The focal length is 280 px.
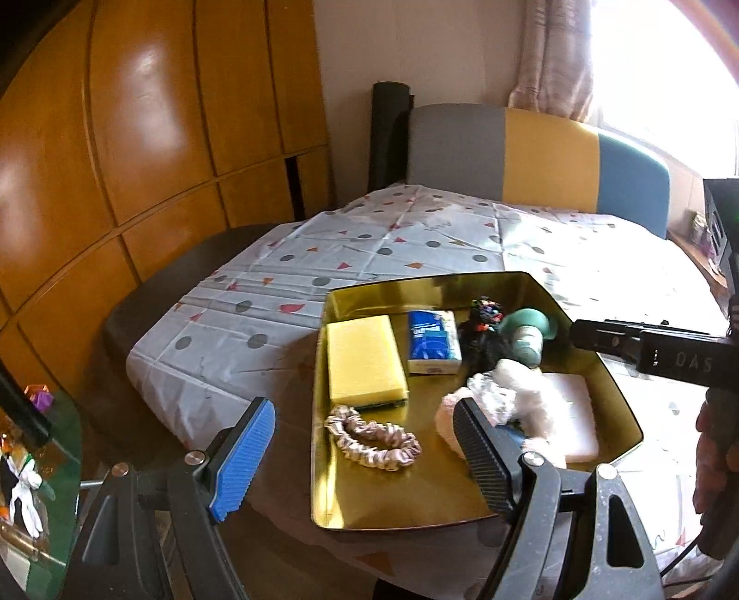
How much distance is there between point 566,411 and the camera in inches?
7.14

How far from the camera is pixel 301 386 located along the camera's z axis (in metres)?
0.296

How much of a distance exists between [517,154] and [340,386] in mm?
1012

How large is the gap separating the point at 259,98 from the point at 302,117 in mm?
294

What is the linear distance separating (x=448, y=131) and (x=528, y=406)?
1044 mm

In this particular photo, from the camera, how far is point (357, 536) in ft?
0.578

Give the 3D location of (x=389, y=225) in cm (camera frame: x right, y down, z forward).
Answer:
(6.1, -22.2, 62.8)

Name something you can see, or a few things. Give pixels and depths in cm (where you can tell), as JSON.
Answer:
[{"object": "gold tray", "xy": [593, 359], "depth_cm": 21.6}, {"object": "tablecloth", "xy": [287, 300], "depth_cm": 43.0}, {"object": "yellow sponge", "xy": [365, 360], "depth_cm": 27.4}, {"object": "pink scrunchie", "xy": [374, 439], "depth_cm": 23.1}, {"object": "wardrobe panels", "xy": [139, 116]}]

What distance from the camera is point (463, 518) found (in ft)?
0.564

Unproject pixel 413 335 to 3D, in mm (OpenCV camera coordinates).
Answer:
(52, 14, 293)

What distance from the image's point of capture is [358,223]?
0.668 m

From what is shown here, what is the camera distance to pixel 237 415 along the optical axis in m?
0.268

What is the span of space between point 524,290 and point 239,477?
0.386 metres

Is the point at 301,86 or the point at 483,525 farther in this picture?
the point at 301,86

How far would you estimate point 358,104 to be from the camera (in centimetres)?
110.9

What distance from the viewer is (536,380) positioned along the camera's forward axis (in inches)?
7.78

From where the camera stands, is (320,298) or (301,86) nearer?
(320,298)

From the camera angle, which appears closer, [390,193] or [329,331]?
[329,331]
